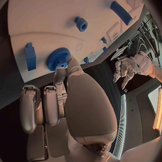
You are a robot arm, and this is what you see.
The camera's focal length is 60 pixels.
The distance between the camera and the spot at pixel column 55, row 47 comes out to 89 millimetres.
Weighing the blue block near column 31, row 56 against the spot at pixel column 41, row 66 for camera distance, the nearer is the blue block near column 31, row 56.
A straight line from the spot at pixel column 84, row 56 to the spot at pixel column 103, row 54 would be 249 millimetres long.
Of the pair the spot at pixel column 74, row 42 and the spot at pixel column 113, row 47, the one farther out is the spot at pixel column 113, row 47.
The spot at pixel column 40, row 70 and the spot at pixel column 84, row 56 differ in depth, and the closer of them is the spot at pixel column 40, row 70.
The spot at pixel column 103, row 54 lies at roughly 382 millimetres from the camera.
